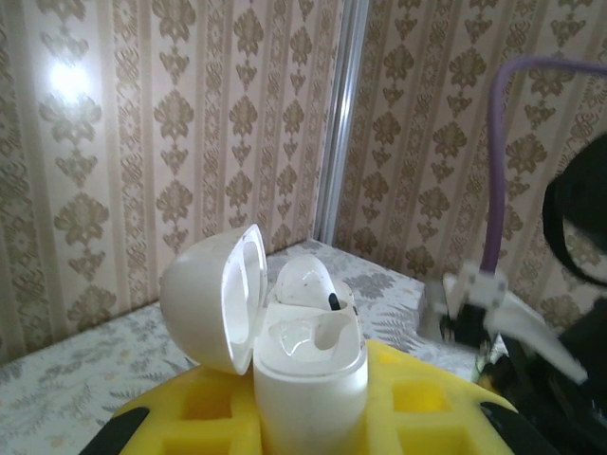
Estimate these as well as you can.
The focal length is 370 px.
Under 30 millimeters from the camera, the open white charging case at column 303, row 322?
No
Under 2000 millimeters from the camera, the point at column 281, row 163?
Yes
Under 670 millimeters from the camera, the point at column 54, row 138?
Yes
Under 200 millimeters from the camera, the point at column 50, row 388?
No
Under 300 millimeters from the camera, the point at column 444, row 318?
Yes
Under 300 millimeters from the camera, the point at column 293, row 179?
No
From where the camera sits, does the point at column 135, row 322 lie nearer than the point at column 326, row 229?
Yes
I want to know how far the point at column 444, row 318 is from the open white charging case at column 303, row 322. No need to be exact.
They're about 138 millimeters apart.
